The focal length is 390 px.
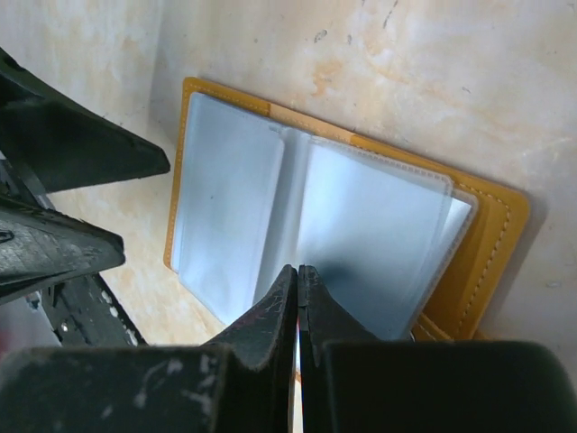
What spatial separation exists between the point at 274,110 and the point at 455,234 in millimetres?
86

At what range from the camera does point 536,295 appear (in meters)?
0.099

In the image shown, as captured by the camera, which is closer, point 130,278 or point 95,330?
point 130,278

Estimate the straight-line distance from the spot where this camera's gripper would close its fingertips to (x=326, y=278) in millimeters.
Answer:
12

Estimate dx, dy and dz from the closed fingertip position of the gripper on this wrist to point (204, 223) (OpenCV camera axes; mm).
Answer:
(-44, -18, 36)

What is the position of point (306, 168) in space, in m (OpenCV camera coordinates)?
(0.007, -0.018, 0.143)

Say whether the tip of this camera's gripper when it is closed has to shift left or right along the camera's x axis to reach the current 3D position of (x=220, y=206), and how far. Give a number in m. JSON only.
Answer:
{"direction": "left", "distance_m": 0.035}

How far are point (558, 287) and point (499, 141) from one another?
0.041 meters

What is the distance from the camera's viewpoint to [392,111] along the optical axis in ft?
0.403

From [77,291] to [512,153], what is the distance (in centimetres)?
36.9

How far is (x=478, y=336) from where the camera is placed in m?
0.110

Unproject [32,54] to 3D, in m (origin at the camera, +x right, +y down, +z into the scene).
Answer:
(-0.235, -0.149, 0.370)

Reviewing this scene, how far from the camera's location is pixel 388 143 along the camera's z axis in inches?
4.93

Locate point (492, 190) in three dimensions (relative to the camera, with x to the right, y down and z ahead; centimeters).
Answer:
(5.6, -0.7, 10.3)

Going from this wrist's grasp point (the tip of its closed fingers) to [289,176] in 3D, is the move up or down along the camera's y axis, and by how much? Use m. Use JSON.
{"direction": "up", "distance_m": 0.037}

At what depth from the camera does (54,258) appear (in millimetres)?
143

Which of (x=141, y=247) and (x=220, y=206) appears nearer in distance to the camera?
(x=220, y=206)

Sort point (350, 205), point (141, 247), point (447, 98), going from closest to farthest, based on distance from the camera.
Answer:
point (447, 98) → point (350, 205) → point (141, 247)

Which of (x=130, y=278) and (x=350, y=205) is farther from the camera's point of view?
(x=130, y=278)

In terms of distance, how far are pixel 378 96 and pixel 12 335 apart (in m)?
0.633

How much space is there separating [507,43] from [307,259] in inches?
3.64

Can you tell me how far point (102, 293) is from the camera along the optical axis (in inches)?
12.51

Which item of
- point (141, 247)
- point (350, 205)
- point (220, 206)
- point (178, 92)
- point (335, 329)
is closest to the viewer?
point (335, 329)

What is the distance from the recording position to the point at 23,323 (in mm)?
504

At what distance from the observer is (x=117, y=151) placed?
198 millimetres

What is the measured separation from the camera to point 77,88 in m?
0.303

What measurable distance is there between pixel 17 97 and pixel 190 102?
78mm
